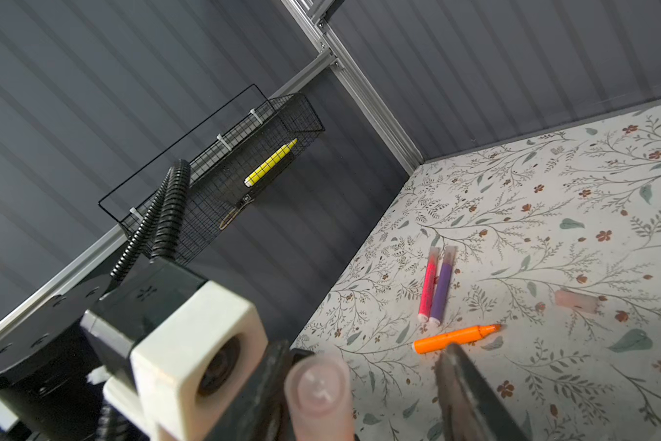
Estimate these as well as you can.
[request] Which way would a fan aimed from the purple pen at <443, 287> at the pale pink pen cap at <319, 395> push the air, left or right as seen by the camera?
[reply] Left.
[request] Which direction, right or left, do you sweep the orange pen at <478, 332> to get it closer to the gripper, as the camera sees it?
[reply] Left.
[request] If a curtain were drawn across the photo starting from the right edge, would the purple pen at <443, 287> be hidden before the centre is?
[reply] Yes.
[request] Hit the orange pen at <478, 332> from its right side, as seen in the image: would it move toward the picture's middle?
[reply] Yes.
[request] Is the sign of range_to(the orange pen at <478, 332>) minus range_to(the pale pink pen cap at <319, 395>) positive or negative?
[reply] Positive.
